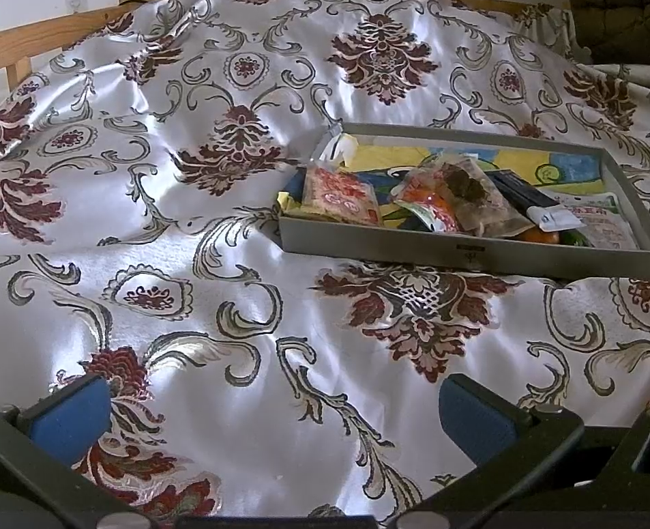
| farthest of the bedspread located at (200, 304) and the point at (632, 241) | the point at (632, 241) |
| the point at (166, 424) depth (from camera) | 10.4 inches |
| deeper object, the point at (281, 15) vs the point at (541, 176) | the point at (281, 15) |
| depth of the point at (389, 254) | 17.4 inches |
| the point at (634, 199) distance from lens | 18.4 inches |
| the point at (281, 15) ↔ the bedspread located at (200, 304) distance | 23.5 inches |
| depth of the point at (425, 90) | 27.0 inches |
